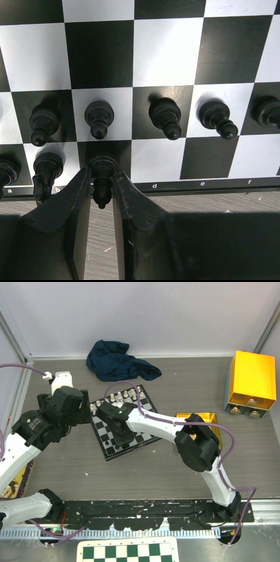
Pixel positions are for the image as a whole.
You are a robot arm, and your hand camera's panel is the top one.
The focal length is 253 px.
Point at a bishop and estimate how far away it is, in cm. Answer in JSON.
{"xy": [102, 169], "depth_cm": 14.5}
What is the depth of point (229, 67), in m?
0.125
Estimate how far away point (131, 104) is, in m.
0.134
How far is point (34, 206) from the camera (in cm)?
19.7
